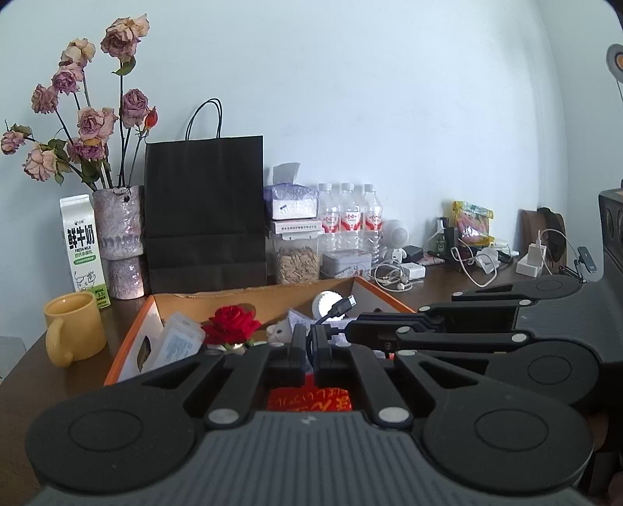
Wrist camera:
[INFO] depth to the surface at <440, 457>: 4.2cm
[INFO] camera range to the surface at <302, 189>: 58.2cm
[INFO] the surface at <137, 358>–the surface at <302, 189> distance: 44.1cm
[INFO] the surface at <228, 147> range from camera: 54.5cm
